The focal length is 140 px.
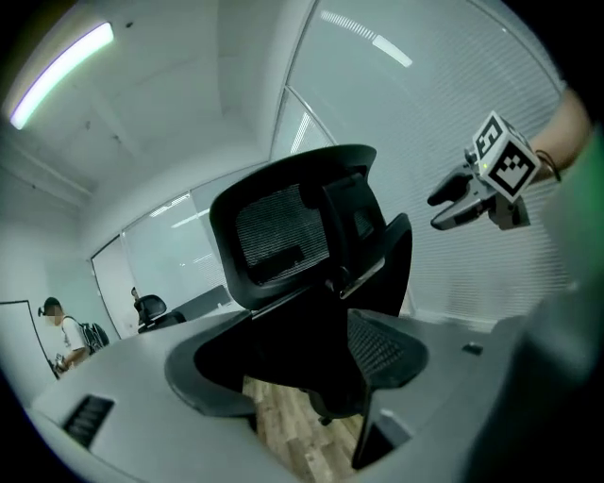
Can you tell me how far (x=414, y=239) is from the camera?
778 millimetres

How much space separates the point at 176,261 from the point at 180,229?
0.429m

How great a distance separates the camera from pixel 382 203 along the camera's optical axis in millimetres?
879

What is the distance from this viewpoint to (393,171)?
71.1 cm

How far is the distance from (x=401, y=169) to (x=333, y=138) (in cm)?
57.1

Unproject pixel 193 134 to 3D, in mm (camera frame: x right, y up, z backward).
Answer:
(-1854, 1839, -1742)

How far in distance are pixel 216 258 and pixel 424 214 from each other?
6.900 feet

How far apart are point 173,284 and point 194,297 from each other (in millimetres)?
349

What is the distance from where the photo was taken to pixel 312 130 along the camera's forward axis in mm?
1069

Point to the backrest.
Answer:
[283, 237]

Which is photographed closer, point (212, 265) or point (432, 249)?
point (432, 249)

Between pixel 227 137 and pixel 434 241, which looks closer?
pixel 434 241

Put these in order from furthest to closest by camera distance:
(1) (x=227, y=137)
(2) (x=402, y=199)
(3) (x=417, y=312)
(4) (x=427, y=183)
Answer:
(1) (x=227, y=137), (3) (x=417, y=312), (2) (x=402, y=199), (4) (x=427, y=183)

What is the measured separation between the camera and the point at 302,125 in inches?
44.75

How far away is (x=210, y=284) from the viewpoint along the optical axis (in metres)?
1.604

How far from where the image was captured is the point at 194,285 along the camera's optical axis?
1536 mm

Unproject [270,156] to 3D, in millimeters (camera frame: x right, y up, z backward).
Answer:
(-499, 1343, -2016)

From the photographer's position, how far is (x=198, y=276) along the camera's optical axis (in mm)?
1569
